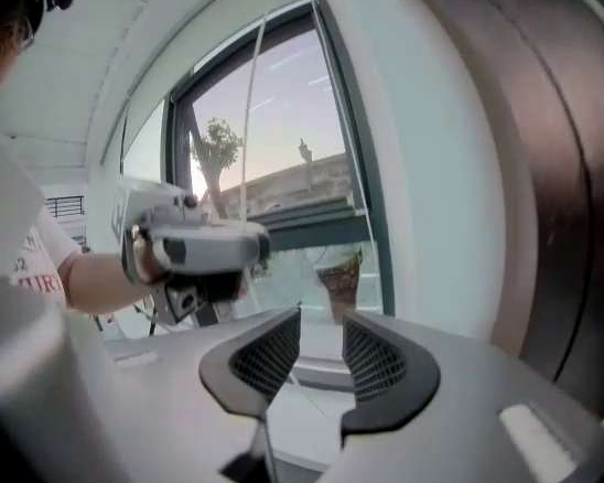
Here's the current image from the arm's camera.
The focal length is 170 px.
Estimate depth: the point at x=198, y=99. 62.0 cm.
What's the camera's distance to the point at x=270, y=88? 46.5 cm.
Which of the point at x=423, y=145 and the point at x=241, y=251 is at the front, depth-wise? The point at x=241, y=251.
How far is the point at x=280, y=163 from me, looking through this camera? 50.5 cm.
